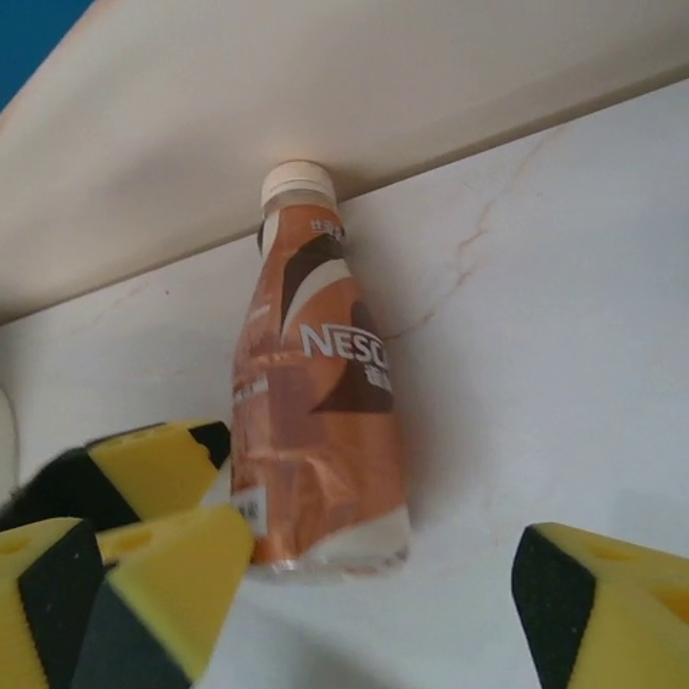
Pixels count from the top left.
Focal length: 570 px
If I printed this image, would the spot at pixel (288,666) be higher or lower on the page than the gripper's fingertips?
lower
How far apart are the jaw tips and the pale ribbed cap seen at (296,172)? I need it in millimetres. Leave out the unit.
180
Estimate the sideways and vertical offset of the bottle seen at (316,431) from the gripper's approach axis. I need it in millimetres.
right by 3, down by 29
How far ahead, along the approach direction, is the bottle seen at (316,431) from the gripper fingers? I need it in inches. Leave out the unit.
2.9
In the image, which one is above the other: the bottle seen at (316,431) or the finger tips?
the bottle seen at (316,431)
